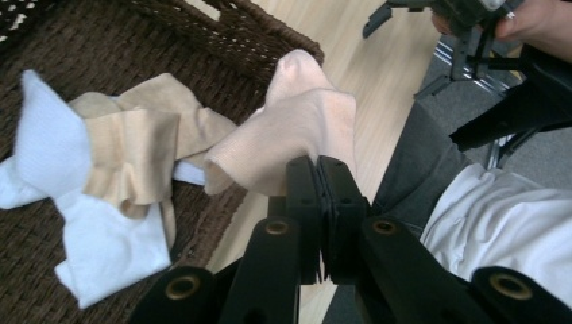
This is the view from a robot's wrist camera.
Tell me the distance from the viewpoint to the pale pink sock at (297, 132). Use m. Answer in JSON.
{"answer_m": 0.126}
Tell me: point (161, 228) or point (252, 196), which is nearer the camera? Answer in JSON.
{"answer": "point (161, 228)"}
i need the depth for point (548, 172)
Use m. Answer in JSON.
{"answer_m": 1.324}
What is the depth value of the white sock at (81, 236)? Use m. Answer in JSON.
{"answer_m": 0.253}
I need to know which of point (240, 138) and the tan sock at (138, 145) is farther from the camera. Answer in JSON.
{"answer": "tan sock at (138, 145)"}
